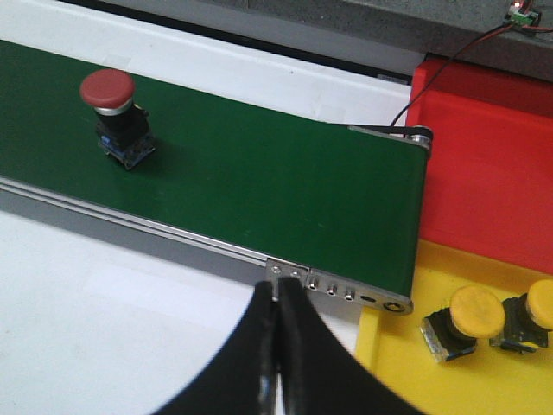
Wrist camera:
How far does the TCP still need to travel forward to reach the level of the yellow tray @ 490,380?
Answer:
177mm.
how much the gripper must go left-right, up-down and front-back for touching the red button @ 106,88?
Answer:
Left: 125mm, up: 36mm, forward: 217mm.
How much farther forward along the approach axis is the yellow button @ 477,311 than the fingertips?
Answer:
159mm.
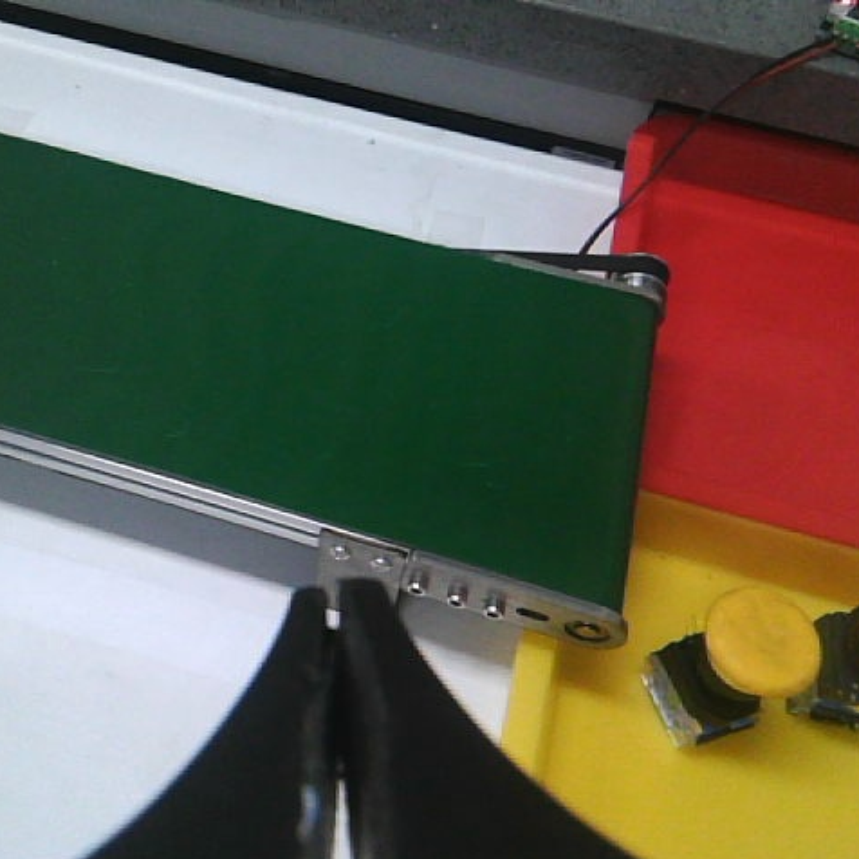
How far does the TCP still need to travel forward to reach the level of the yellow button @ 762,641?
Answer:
160mm.
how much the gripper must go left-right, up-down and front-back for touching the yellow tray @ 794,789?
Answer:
Right: 176mm, down: 188mm, forward: 178mm.
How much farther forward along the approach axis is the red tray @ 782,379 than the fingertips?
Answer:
335mm.
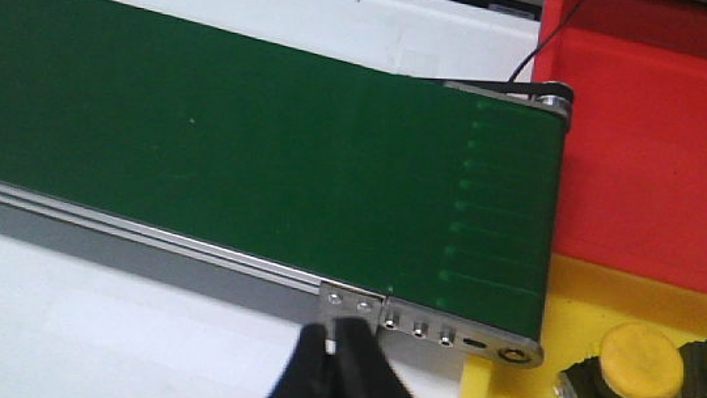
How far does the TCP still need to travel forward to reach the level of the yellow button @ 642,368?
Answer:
159mm.
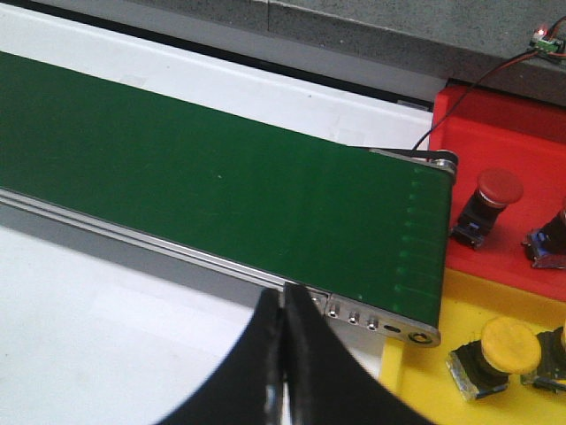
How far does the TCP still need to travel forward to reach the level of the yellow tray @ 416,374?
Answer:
180mm.
